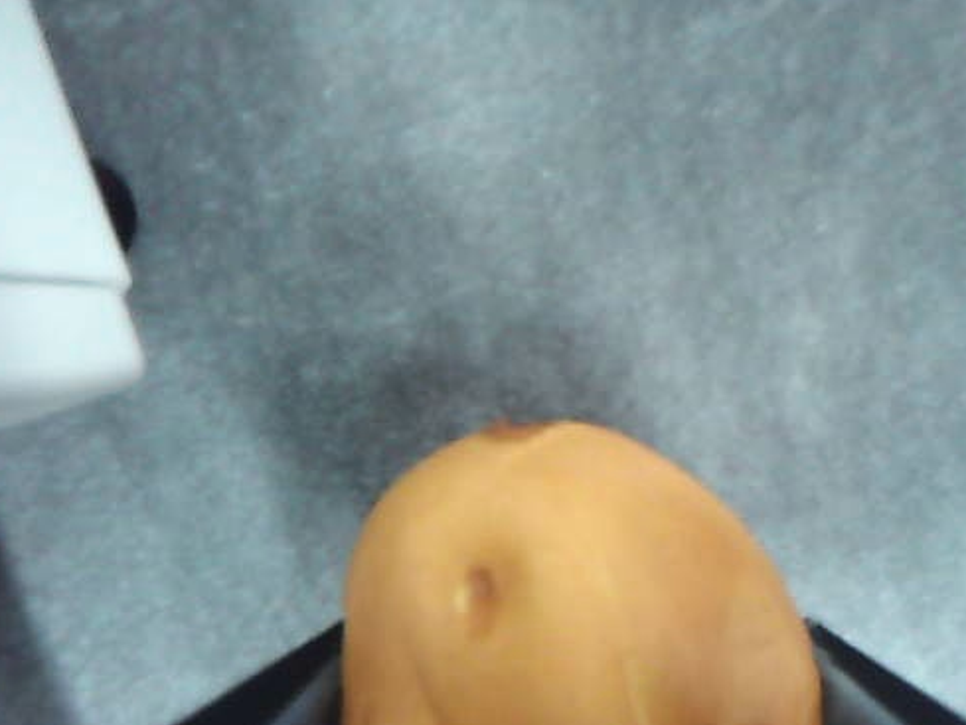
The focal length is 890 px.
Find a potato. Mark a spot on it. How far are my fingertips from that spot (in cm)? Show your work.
Where the fingertips would meet: pixel (589, 639), depth ~ 13.4 cm
Potato: pixel (581, 678), depth ~ 8.4 cm
Ahead = object depth - fingertip depth = 8.4 - 13.4 = -5.0 cm
Right of the fingertips ~ -0.1 cm
Down from the fingertips ~ -0.6 cm
Straight-line distance = sqrt(ahead**2 + right**2 + down**2) = sqrt((-5.0)**2 + (-0.1)**2 + (-0.6)**2) = 5.0 cm
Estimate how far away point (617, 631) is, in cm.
8.6
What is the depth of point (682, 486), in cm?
10.3
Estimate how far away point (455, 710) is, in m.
0.087
